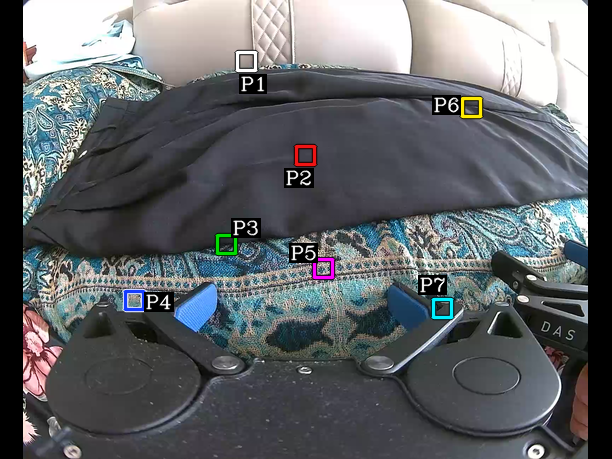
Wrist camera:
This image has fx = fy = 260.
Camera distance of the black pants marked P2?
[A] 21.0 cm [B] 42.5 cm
[A]
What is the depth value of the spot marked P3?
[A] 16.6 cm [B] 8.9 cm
[A]
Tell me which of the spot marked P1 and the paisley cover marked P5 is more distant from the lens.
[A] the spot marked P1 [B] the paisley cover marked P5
[A]
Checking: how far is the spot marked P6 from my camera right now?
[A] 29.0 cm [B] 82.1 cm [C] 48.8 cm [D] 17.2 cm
[A]
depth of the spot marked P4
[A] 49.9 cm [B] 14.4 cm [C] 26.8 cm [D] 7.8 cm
[B]
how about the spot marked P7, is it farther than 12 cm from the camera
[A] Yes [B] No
[B]
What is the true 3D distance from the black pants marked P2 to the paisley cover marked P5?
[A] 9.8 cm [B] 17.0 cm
[A]
